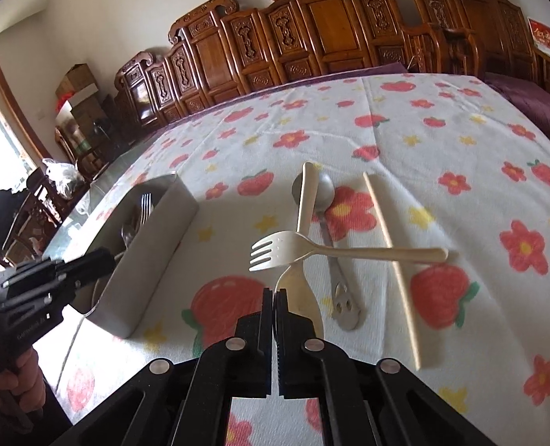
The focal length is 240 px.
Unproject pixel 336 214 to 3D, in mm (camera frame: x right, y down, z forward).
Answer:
(56, -8, 217)

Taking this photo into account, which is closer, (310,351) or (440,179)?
(310,351)

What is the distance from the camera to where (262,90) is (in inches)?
46.98

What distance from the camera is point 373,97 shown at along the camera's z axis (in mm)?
383

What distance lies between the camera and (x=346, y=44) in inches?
35.29

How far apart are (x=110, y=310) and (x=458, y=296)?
0.935ft

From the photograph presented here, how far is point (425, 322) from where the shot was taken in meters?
0.12

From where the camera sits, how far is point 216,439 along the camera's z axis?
0.125ft

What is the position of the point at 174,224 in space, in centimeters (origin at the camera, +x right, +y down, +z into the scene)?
(-11.7, 0.1, 26.6)

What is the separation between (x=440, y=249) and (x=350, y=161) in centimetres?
15.0

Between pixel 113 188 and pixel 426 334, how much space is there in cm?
75.8

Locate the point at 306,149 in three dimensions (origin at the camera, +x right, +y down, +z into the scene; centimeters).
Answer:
(4.3, -10.0, 31.6)

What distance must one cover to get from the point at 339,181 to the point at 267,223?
0.09 metres

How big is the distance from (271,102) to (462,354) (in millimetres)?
596

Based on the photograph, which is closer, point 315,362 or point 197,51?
point 315,362

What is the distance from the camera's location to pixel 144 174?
52.9cm

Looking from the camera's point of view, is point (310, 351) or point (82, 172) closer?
point (310, 351)

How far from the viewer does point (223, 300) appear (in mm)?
194

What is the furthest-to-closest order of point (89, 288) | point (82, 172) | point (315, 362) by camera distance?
point (82, 172)
point (89, 288)
point (315, 362)

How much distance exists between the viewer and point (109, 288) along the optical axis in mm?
178

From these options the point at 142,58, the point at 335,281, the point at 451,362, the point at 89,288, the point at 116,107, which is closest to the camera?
the point at 451,362

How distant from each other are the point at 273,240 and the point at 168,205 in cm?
15.7

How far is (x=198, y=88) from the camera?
1294 mm
